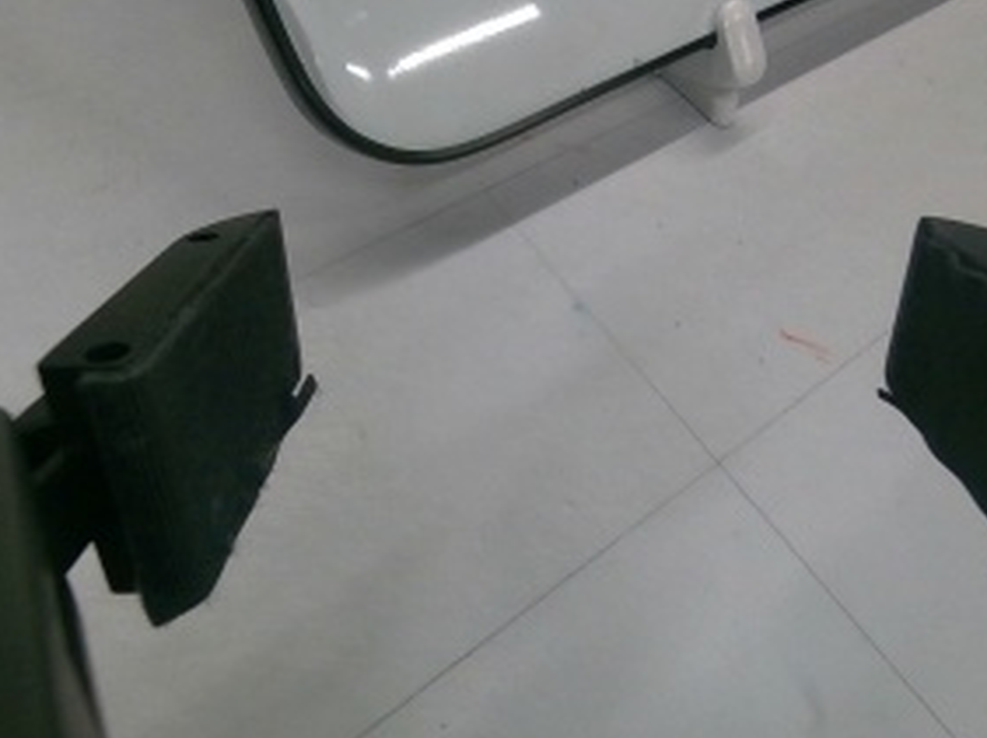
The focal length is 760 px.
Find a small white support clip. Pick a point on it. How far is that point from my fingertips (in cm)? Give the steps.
Where the fingertips would meet: at (583, 296), depth ≈ 10.8 cm
Small white support clip: at (722, 71), depth ≈ 21.0 cm
Ahead = object depth - fingertip depth = 21.0 - 10.8 = 10.2 cm
Right of the fingertips ≈ 4.3 cm
Down from the fingertips ≈ -6.7 cm
Straight-line distance = √(ahead² + right² + down²) = √(10.2² + 4.3² + (-6.7)²) = 12.9 cm
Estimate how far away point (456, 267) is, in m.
0.189
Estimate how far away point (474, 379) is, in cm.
17.4
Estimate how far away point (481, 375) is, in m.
0.175
